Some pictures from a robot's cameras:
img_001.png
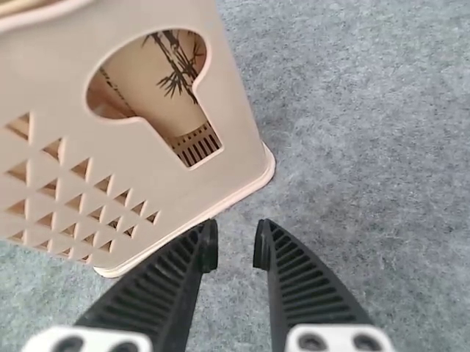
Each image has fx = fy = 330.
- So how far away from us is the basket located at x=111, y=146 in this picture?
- 13.8 centimeters
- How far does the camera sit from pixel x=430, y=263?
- 17.5 centimeters
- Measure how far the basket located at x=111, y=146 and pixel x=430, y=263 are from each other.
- 16.8 centimeters
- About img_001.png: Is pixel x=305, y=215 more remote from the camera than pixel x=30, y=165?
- yes
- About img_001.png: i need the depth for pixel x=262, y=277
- 19.4 centimeters
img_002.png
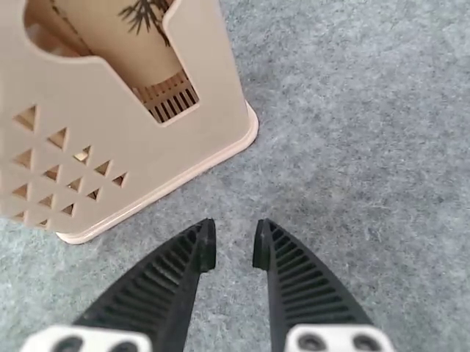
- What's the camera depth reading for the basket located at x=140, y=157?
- 16.7 centimeters
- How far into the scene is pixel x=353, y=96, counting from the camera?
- 20.2 centimeters
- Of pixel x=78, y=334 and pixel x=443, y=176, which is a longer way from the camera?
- pixel x=443, y=176
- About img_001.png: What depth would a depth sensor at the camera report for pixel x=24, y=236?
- 15.0 centimeters
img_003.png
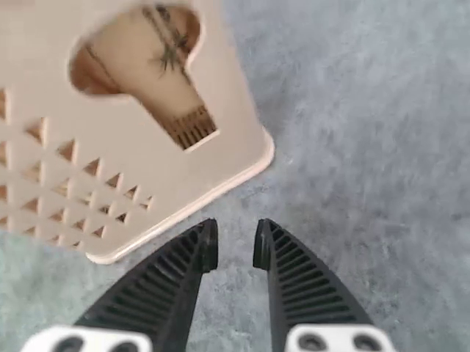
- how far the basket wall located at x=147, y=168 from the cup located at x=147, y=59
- 5.6 centimeters
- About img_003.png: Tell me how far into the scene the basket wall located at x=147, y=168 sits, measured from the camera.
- 16.1 centimeters
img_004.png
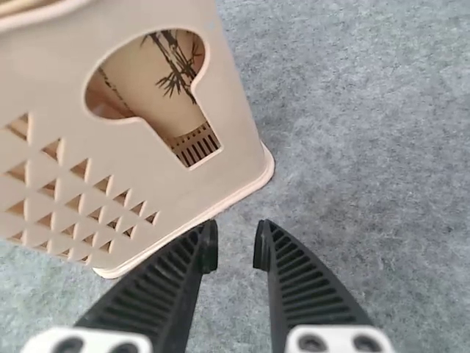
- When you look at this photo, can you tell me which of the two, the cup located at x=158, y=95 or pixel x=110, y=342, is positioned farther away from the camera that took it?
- the cup located at x=158, y=95
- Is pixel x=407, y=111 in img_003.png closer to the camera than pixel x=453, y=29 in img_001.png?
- yes
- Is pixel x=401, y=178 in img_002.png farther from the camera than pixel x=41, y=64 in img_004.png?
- yes
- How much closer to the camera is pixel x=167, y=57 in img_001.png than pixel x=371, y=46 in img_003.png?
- 10.8 centimeters
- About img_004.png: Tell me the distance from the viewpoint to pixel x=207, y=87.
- 14.1 centimeters
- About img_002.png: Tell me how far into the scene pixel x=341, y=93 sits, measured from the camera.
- 20.5 centimeters
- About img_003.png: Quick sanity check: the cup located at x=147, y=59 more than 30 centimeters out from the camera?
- no
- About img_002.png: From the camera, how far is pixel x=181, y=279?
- 9.3 centimeters
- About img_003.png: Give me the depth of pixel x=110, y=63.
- 11.8 centimeters
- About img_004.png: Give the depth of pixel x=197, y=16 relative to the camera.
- 11.6 centimeters
